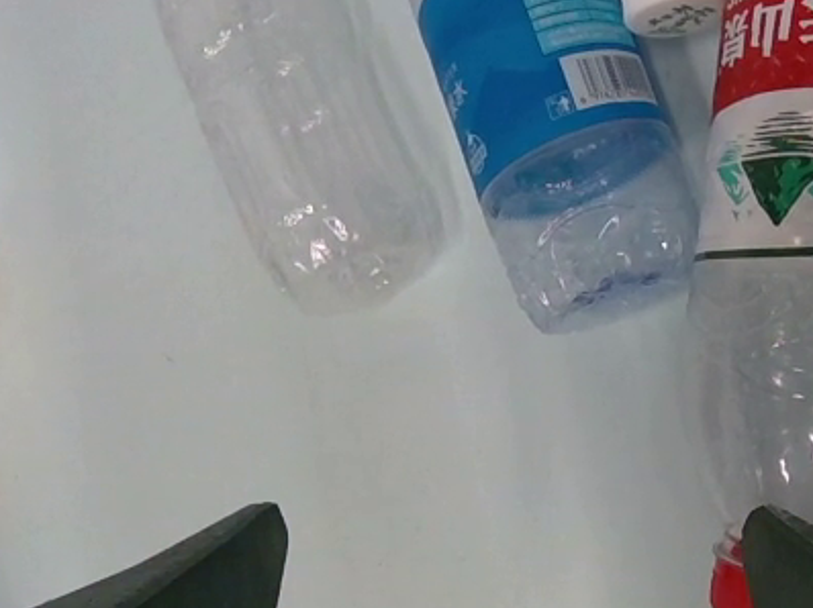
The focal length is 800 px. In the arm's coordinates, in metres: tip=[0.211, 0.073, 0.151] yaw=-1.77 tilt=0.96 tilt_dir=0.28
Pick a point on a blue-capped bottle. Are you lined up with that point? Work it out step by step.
Blue-capped bottle: at (542, 72)
Spot straight below the gripper: (693, 461)
Gap right in the image ≈ -0.037 m
Gap up in the image ≈ 0.109 m
Image right, in the arm's axes = (cos(yaw), sin(yaw)) = (cos(-1.77), sin(-1.77)) = (-0.198, -0.980)
Image up, in the arm's axes = (-sin(yaw), cos(yaw)) = (0.980, -0.198)
Move = gap right · image right + gap up · image up = -0.037 · (-0.198, -0.980) + 0.109 · (0.980, -0.198) = (0.114, 0.015) m
Goal = tip + move = (0.211, 0.073) + (0.114, 0.015) = (0.325, 0.088) m
Length of the move = √(0.114² + 0.015²) = 0.115 m
Lined up (within 0.02 m)? 0.115 ≥ 0.02, so no
